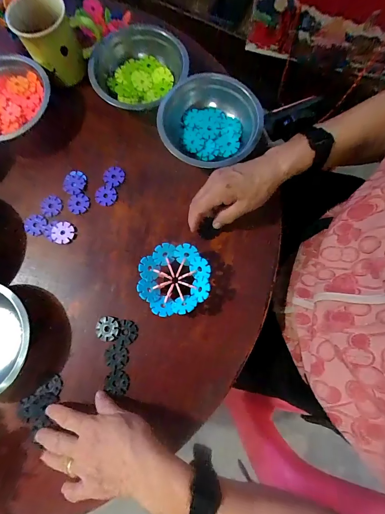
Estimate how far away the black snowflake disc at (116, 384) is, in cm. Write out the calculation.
Edge pixels: (117, 369), (117, 395)
Physical size ≈ 3.4 cm
Size in the image = 395 - 369 = 26 px
Focal length ≈ 270 px
Depth = focal length * physical size / size in the image = 270 * 3.4 / 26 = 35.3 cm
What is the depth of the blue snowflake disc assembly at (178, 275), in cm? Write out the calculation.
Edge pixels: (136, 286), (210, 286)
Physical size ≈ 9.8 cm
Size in the image = 210 - 136 = 74 px
Depth = focal length * physical size / size in the image = 270 * 9.8 / 74 = 35.8 cm
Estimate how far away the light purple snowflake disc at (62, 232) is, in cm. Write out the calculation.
Edge pixels: (50, 233), (76, 232)
Physical size ≈ 3.8 cm
Size in the image = sqrt((76 - 50)^2 + (233 - 232)^2) = 26 px
Depth = focal length * physical size / size in the image = 270 * 3.8 / 26 = 39.5 cm
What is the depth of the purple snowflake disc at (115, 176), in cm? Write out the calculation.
Edge pixels: (102, 177), (125, 177)
Physical size ≈ 3.5 cm
Size in the image = 125 - 102 = 23 px
Depth = focal length * physical size / size in the image = 270 * 3.5 / 23 = 41.1 cm
